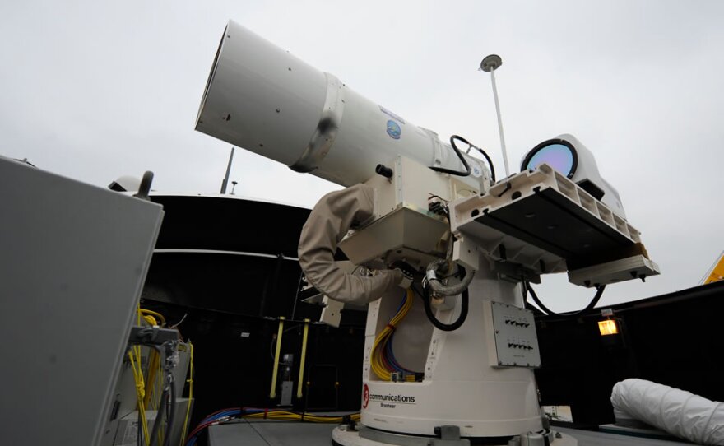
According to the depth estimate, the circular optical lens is two hundred sixty-six centimetres from the camera.
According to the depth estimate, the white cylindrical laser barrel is two hundred thirty-three centimetres from the camera.
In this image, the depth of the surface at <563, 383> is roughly three hundred seventy-two centimetres.
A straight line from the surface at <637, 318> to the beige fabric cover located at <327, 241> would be two hundred eighty-six centimetres long.
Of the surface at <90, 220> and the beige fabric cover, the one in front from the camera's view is the surface at <90, 220>.
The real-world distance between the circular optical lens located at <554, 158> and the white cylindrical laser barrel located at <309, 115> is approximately one hundred sixty centimetres.
